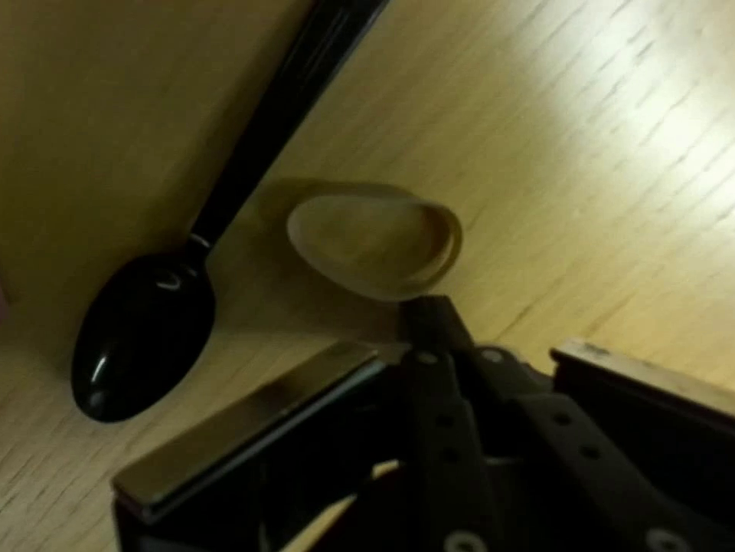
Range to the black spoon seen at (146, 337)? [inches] 6.5 in.
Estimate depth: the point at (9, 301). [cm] 17.5 cm.
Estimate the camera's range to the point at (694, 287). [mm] 178 mm.
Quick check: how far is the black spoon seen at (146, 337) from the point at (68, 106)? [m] 0.071 m.
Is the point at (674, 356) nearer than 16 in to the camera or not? Yes.
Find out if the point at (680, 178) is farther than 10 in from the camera No.
